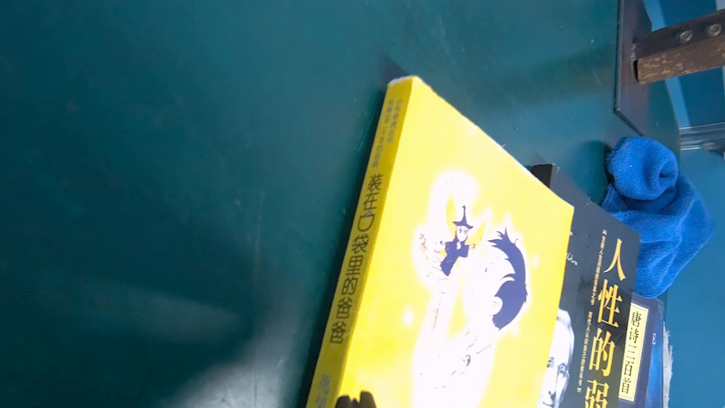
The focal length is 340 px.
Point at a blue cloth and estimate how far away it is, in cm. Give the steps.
Location: (651, 199)
Opposite edges: (628, 138), (681, 271)
Size in pixels = sqrt((681 - 628)^2 + (271 - 138)^2) = 143 px
True size ≈ 13.3 cm
Depth = focal length * true size / size in pixels = 340 * 13.3 / 143 = 31.6 cm
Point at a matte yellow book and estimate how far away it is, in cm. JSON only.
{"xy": [450, 277], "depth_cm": 13.5}
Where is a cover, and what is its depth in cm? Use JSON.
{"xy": [585, 381], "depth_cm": 24.0}
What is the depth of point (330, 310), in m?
0.117
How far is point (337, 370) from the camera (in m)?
0.107
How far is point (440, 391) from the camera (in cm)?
13.2
